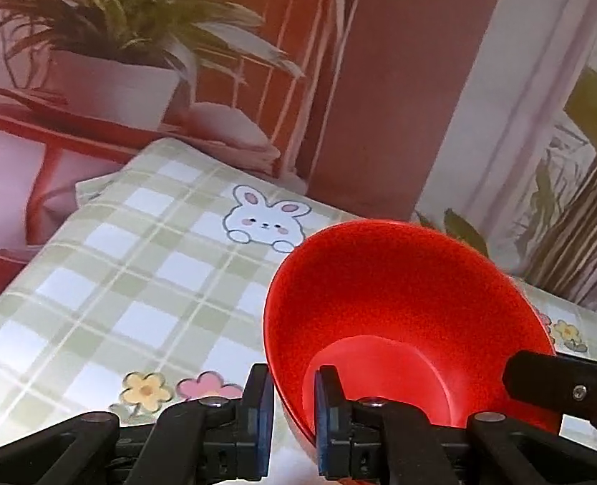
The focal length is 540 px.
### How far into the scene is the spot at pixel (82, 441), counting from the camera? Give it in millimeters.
83 mm

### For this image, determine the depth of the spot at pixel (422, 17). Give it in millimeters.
412 mm

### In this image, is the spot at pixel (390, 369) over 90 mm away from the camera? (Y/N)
Y

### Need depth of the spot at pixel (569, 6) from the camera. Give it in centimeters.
37.0 cm

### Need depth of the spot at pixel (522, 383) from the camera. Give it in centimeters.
18.0 cm

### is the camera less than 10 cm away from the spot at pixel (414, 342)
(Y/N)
N

